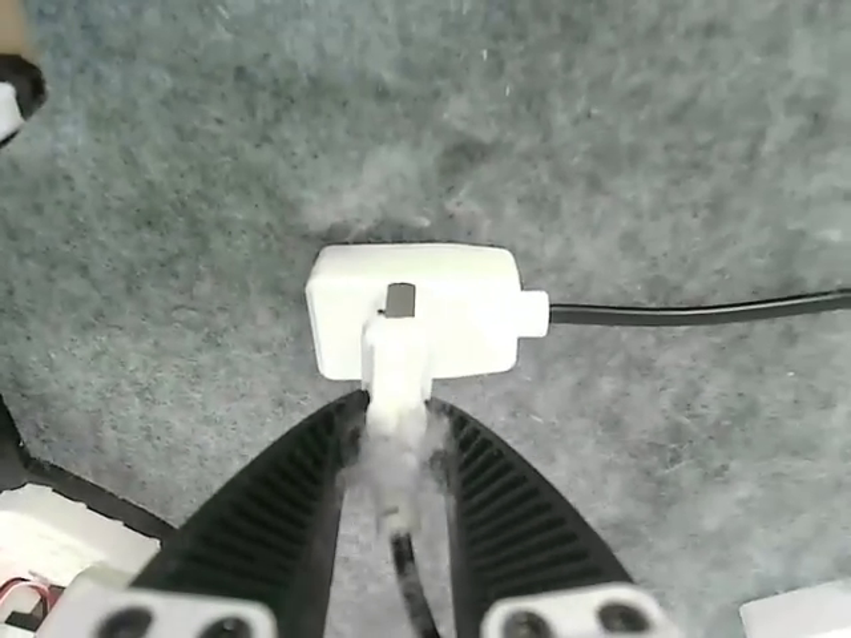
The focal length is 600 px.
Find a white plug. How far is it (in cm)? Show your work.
Pixel: (474, 309)
Edge pixels: (310, 312), (548, 309)
Size in the image = sqrt((548 - 310)^2 + (312 - 309)^2) = 238 px
Physical size: about 5.6 cm
Distance from the camera = focal length * physical size / size in the image = 600 * 5.6 / 238 = 14.1 cm
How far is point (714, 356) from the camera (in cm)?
15.6
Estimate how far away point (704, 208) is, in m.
0.134
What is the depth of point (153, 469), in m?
0.215
